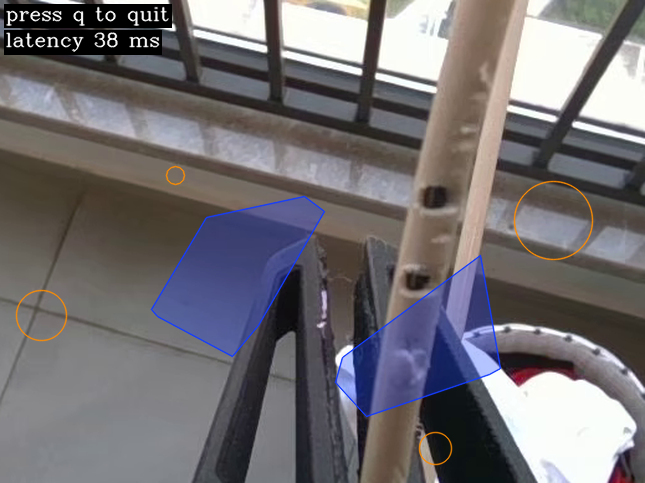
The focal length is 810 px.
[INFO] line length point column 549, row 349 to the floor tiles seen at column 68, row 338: 0.78 meters
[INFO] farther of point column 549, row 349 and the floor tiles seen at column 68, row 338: the floor tiles seen at column 68, row 338
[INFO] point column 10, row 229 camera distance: 1.40 meters
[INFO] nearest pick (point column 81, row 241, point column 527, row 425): point column 527, row 425
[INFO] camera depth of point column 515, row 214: 1.16 meters
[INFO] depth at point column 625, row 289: 1.25 meters
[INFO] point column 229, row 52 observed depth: 1.18 meters
